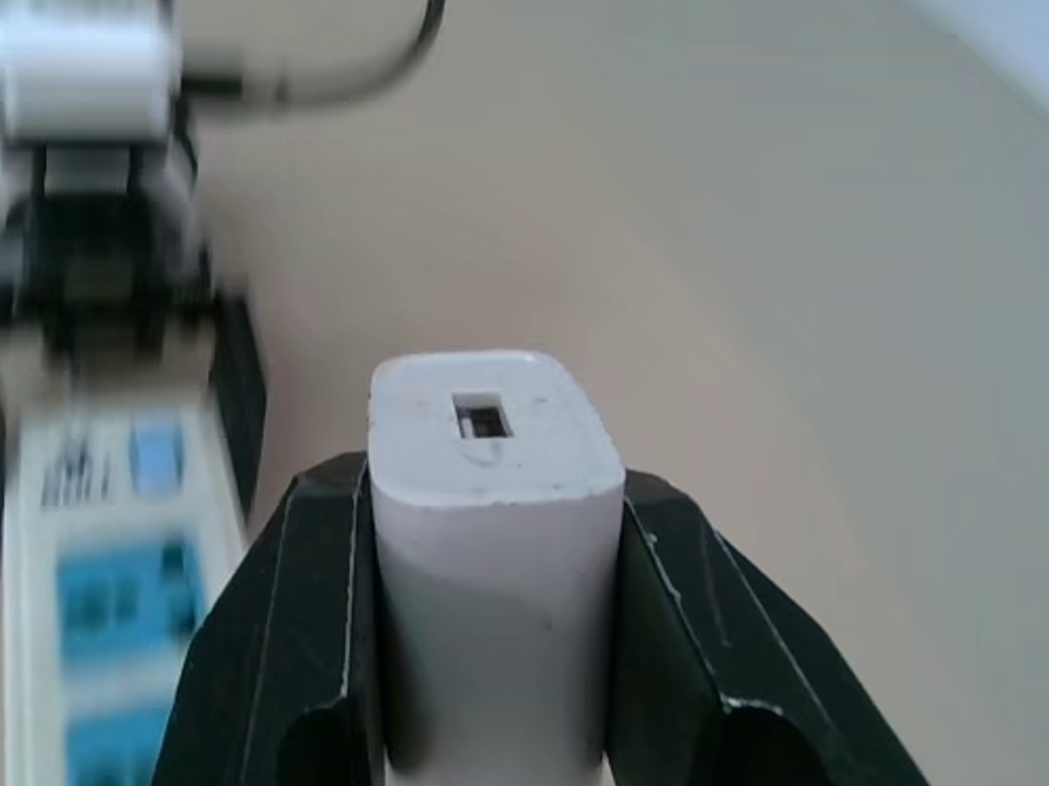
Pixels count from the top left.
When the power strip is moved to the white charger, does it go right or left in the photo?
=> Right
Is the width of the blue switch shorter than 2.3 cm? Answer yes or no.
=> Yes
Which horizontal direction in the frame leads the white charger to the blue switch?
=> Left
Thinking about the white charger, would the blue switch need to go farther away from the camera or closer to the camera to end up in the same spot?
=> Closer
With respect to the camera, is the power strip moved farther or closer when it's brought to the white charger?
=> Closer
